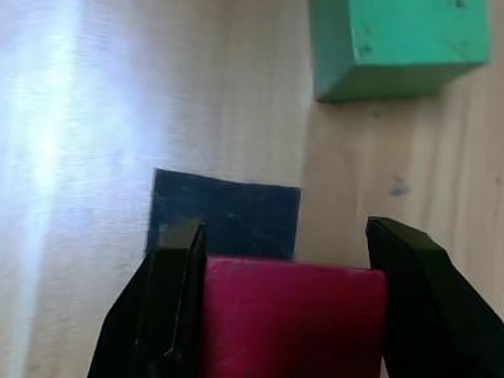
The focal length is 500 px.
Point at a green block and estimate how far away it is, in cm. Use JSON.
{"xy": [397, 1], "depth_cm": 13.0}
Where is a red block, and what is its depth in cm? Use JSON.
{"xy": [290, 331], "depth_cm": 11.0}
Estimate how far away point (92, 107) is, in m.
0.161
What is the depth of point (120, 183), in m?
0.162
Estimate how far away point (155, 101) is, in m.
0.164
